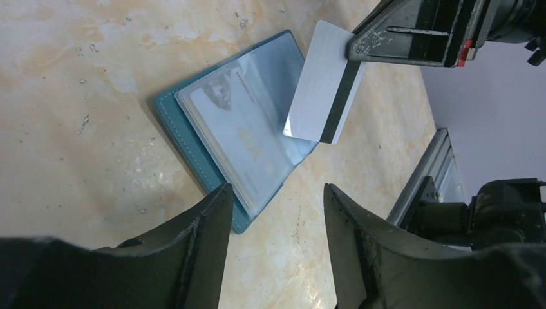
**Question:** From the camera's point of view, is the pale card near (319, 87) or the card holder near (169, 111) farther away?
**Answer:** The pale card

**Question:** Compute the depth of the spot at pixel (342, 48) in camera coordinates. Use m.
**Answer:** 0.202 metres

**Question:** Determine whether the spot at pixel (333, 208) or the spot at pixel (200, 61) is closer to the camera.
**Answer:** The spot at pixel (333, 208)

**Question:** At what distance from the camera does the spot at pixel (181, 128) appear? Use m.
**Answer:** 0.164 metres

**Question:** What distance separates the card holder near (169, 111) from the pale card near (319, 87)? Use m.
**Answer:** 0.109 metres

**Question:** Pick the nearer of the spot at pixel (306, 63) and the spot at pixel (393, 221).
**Answer:** The spot at pixel (306, 63)

